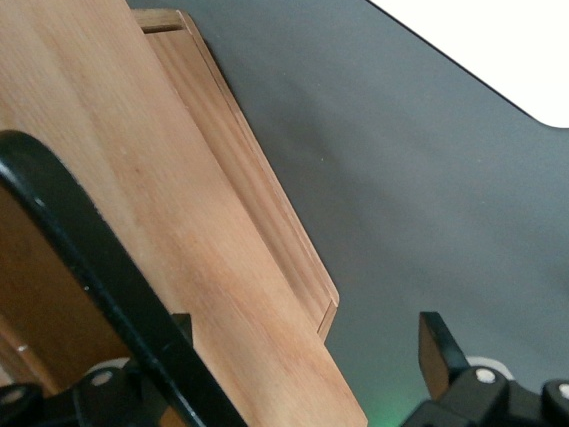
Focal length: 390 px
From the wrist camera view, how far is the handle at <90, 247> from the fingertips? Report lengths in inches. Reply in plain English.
The gap from the gripper tips to the handle at <90, 247> is around 3.4 in.
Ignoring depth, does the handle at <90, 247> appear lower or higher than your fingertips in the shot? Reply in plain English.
The handle at <90, 247> is higher in the shot.
